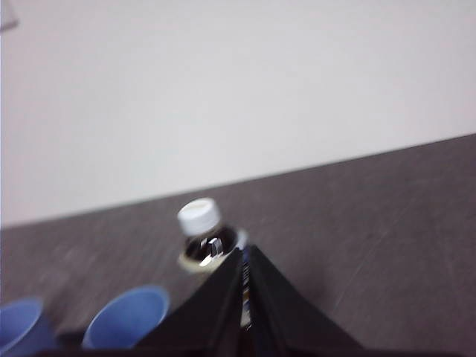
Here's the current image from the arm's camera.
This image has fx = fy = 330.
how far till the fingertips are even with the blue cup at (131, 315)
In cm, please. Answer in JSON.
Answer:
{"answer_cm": 18.0}
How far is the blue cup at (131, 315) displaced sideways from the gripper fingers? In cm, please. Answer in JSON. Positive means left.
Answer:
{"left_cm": 12.2}
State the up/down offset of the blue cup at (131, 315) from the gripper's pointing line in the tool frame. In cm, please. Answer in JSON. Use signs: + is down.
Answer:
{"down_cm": 19.7}
